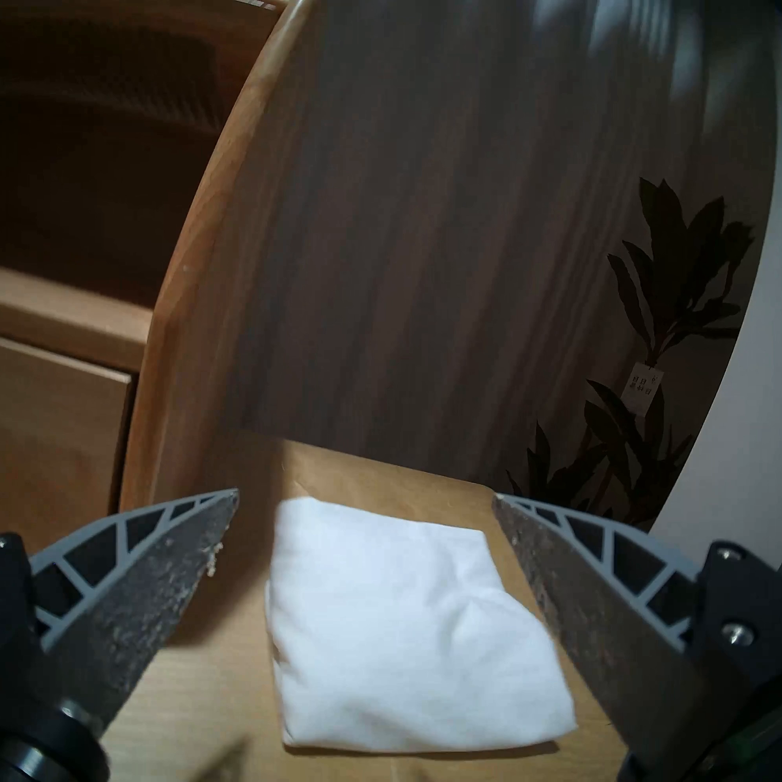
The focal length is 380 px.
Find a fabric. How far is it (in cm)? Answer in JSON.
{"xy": [404, 650], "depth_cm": 19.9}
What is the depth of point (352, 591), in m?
0.215
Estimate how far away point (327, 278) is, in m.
1.003
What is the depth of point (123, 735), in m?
0.127
